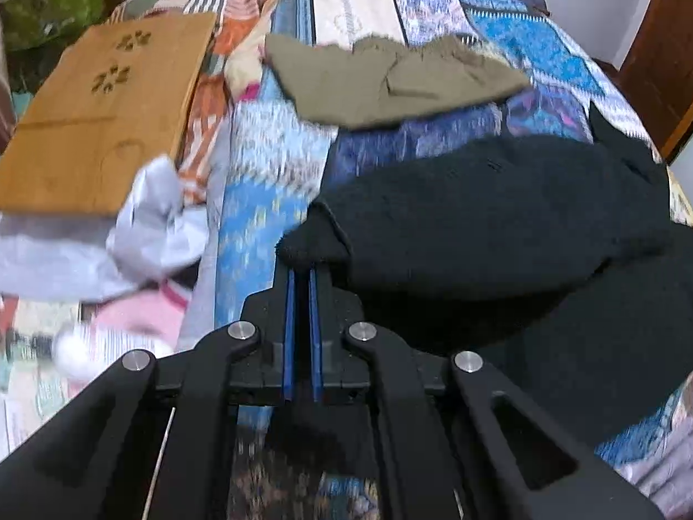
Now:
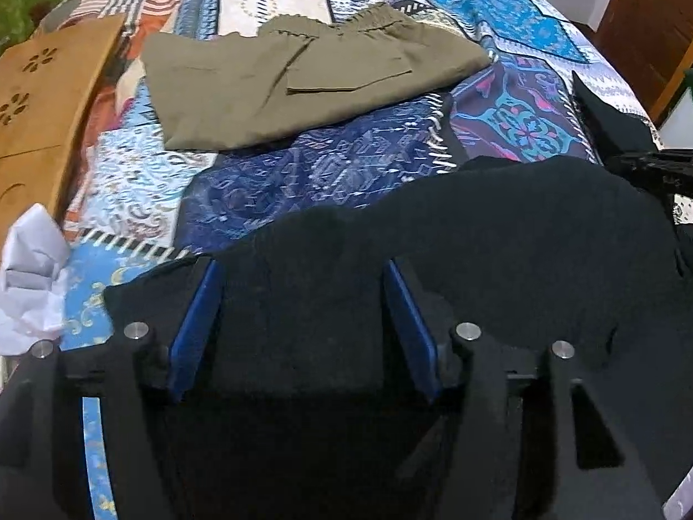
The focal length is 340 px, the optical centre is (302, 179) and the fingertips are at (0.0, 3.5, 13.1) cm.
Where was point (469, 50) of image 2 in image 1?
[516, 77]
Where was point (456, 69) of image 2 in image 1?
[509, 89]
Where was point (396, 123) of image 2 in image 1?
[471, 121]
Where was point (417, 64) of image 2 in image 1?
[481, 83]
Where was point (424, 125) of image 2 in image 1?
[490, 124]
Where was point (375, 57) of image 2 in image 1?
[451, 75]
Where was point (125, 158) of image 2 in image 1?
[270, 122]
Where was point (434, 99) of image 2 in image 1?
[494, 108]
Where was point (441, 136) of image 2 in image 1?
[502, 133]
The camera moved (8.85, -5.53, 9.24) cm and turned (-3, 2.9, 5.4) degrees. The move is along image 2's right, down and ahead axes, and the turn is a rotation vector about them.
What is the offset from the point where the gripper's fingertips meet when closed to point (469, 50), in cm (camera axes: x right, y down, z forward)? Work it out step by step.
Match in image 1: (516, 77)
Lens distortion: too large to triangulate
Depth by eye ≈ 27.4 cm
Right of the camera ≈ 15.5 cm
Down from the camera ≈ -12.0 cm
Offset = (right, down, depth) − fingertips = (15.5, -12.0, 27.4) − (0.0, 3.5, 13.1) = (15.5, -15.5, 14.3) cm
Between the fingers? no
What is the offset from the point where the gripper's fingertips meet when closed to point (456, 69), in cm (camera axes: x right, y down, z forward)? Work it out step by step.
Match in image 1: (509, 89)
Lens distortion: too large to triangulate
Depth by eye ≈ 26.5 cm
Right of the camera ≈ 13.5 cm
Down from the camera ≈ -9.6 cm
Offset = (right, down, depth) − fingertips = (13.5, -9.6, 26.5) − (0.0, 3.5, 13.1) = (13.5, -13.1, 13.4) cm
Between the fingers? no
